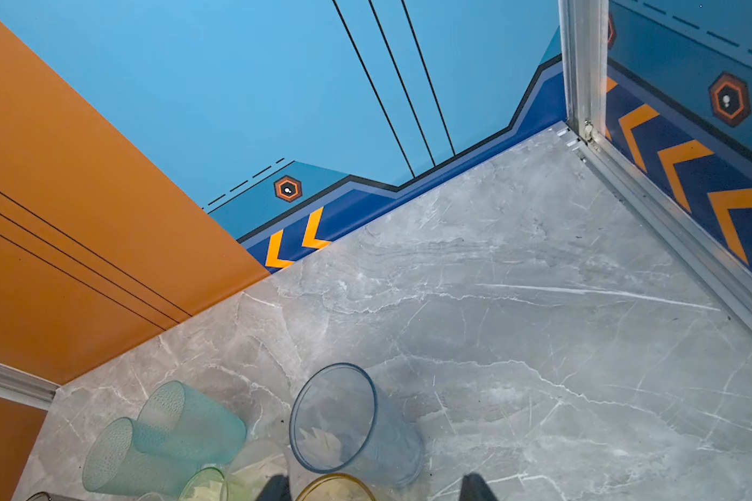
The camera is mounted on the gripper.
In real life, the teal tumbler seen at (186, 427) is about 12.7 centimeters long.
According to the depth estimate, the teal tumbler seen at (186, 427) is 42.0 centimeters from the camera.
